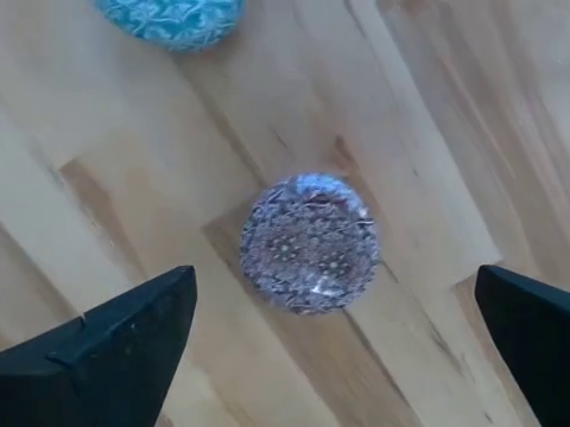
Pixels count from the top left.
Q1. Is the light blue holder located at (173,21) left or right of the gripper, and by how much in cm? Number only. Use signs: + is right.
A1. -6.0

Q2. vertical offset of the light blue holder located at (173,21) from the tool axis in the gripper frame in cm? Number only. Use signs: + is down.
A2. -7.3

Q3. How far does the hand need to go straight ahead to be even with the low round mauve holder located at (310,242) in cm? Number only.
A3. 5.3

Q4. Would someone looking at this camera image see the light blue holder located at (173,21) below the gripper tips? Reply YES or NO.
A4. NO.

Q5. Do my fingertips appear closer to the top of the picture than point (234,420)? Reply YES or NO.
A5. YES.

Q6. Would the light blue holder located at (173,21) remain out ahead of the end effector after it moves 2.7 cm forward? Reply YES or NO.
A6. YES.

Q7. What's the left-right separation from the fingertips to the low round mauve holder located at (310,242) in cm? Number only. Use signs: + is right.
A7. -0.9

